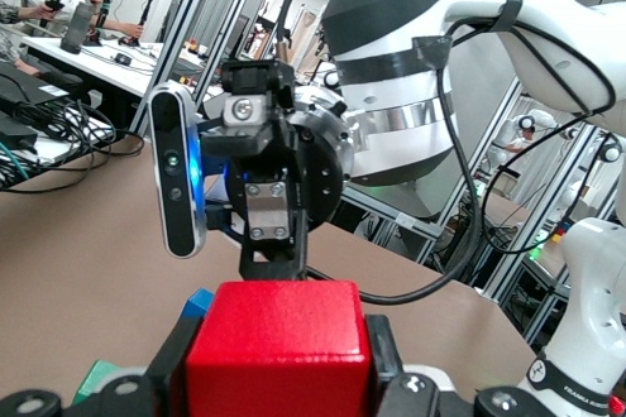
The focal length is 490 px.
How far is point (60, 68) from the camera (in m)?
2.045
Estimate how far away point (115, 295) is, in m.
0.724
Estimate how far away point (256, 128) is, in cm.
29.0
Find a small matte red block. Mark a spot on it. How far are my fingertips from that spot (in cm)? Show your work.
Where the fingertips would meet: pixel (281, 340), depth ~ 16.4 cm
Small matte red block: pixel (278, 359), depth ~ 12.9 cm
Forward = object depth - fingertip depth = 12.9 - 16.4 = -3.5 cm
Right of the fingertips ~ 0.1 cm
Down from the fingertips ~ -0.8 cm
Straight-line distance = sqrt(forward**2 + right**2 + down**2) = sqrt((-3.5)**2 + 0.1**2 + (-0.8)**2) = 3.6 cm
